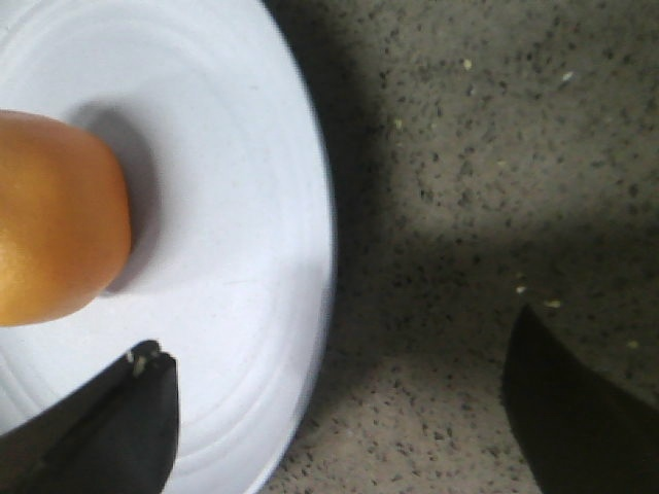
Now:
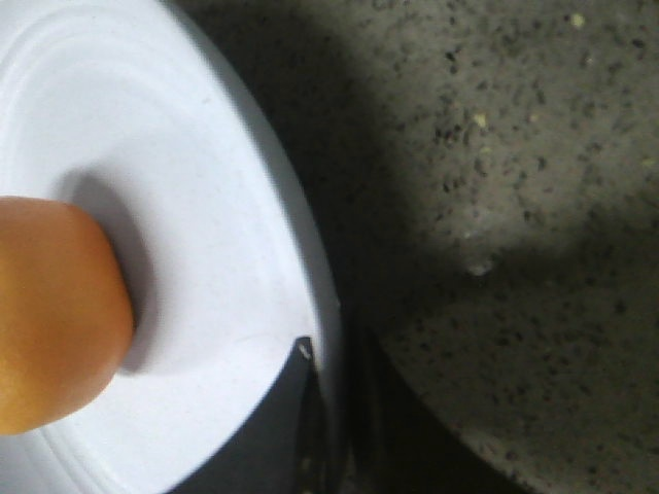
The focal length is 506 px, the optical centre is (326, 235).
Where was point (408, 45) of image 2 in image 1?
[353, 63]
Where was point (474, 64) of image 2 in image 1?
[398, 83]
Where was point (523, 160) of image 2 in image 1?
[424, 154]
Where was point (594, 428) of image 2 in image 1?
[452, 345]
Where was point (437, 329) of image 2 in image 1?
[352, 274]
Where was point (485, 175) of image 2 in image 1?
[397, 162]
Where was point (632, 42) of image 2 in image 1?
[499, 83]
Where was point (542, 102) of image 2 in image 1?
[439, 115]
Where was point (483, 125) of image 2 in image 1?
[399, 127]
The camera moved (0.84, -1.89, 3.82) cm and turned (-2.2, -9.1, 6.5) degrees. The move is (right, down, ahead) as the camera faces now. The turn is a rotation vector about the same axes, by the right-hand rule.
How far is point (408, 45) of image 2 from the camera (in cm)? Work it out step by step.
Same point in image 1: (353, 63)
Lens distortion: small
Without the rotation = (353, 63) rotated by (2.2, 9.1, -6.5) degrees = (414, 31)
Parallax in y = 31 - 45 = -14 px
Pixels from centre = 31 - 235 = -204 px
Depth = (focal length * move down - pixels from centre * move ahead) / parallax = (506 * (-1.89) - (-204) * 3.82) / (-14) = (-956.34 - (-779.28)) / (-14) = -177.06 / (-14) = 12.6 cm
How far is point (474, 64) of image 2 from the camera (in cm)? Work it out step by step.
Same point in image 1: (398, 83)
Lens distortion: small
Without the rotation = (398, 83) rotated by (2.2, 9.1, -6.5) degrees = (464, 44)
Parallax in y = 44 - 64 = -20 px
Pixels from centre = 44 - 235 = -191 px
Depth = (focal length * move down - pixels from centre * move ahead) / parallax = (506 * (-1.89) - (-191) * 3.82) / (-20) = (-956.34 - (-729.62)) / (-20) = -226.72 / (-20) = 11.3 cm
